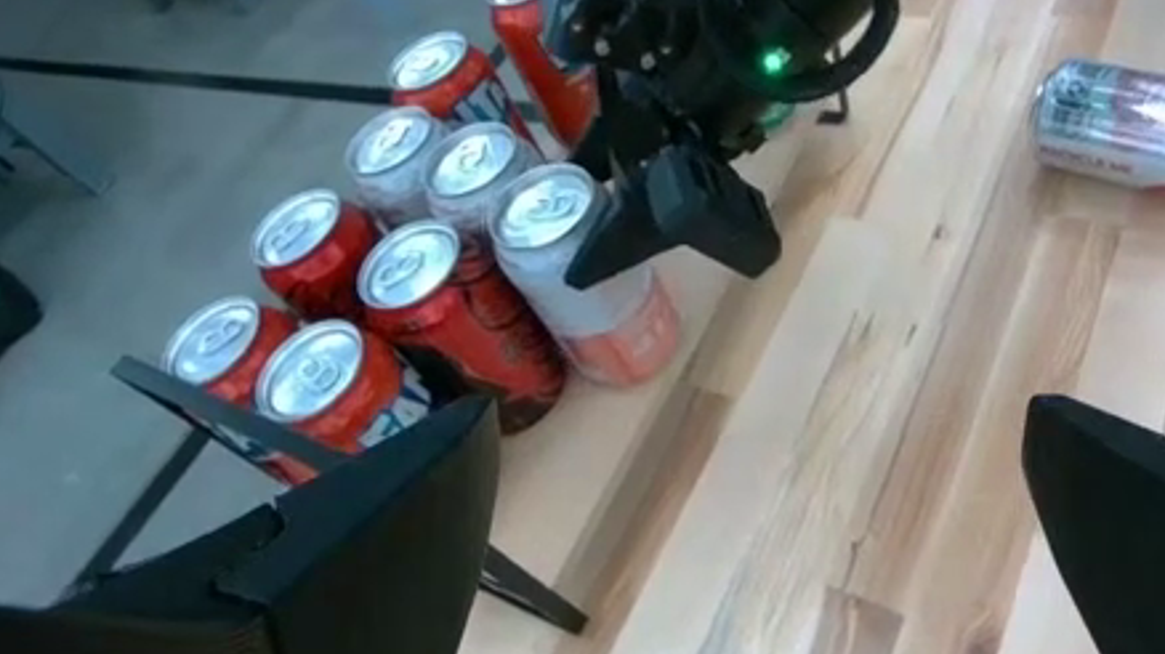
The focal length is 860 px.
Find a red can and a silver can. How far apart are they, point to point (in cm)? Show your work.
Red can: pixel (317, 235), depth ≈ 45.2 cm
Silver can: pixel (1150, 131), depth ≈ 47.8 cm
Gap across the image ≈ 45.6 cm
Depth gap = 47.8 − 45.2 = 2.6 cm
Distance = √(gap across the image² + depth gap²) = √(45.6² + 2.6²) = 45.7 cm
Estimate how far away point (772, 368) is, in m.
0.520
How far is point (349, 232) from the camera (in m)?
0.456
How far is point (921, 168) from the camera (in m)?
0.582
